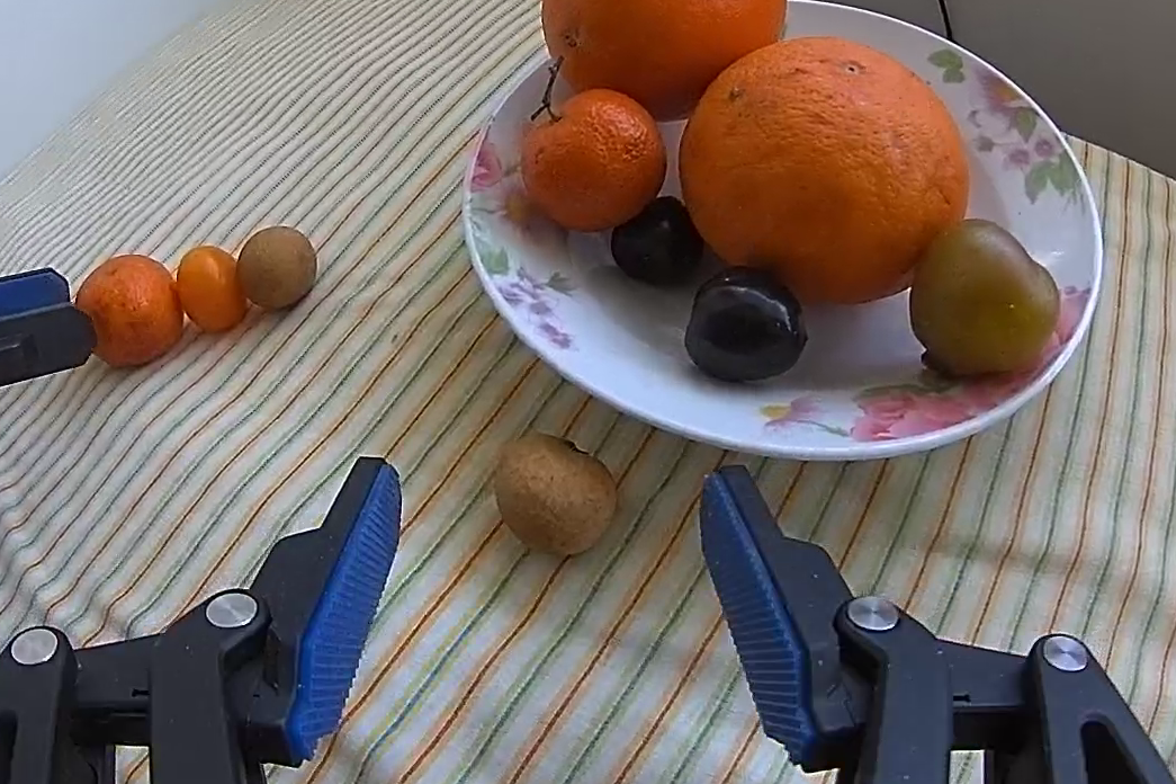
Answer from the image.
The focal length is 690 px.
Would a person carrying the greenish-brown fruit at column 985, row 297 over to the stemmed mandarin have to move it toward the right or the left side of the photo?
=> left
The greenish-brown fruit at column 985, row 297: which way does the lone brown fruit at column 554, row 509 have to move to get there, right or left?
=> right
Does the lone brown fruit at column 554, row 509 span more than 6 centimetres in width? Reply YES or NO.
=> NO
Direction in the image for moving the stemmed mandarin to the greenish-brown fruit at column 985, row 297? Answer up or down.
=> down
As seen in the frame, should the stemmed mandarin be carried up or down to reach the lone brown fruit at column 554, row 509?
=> down
